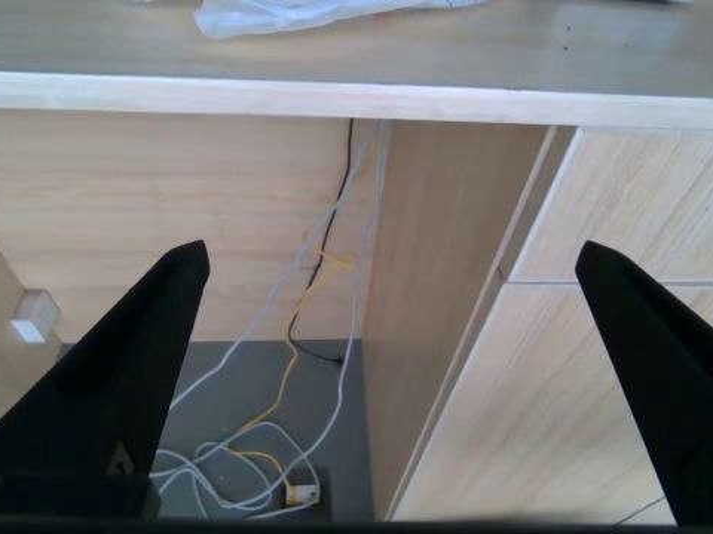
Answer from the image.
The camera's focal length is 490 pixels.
| estimated 3D distance, the point at [37, 223] to the point at [539, 479] (millimeters) | 963 |
| estimated 3D distance, the point at [709, 252] to the point at [531, 307] (millimeters) | 137 |
| estimated 3D distance, the point at [51, 441] to the point at [334, 325] (millimeters) | 1106 |
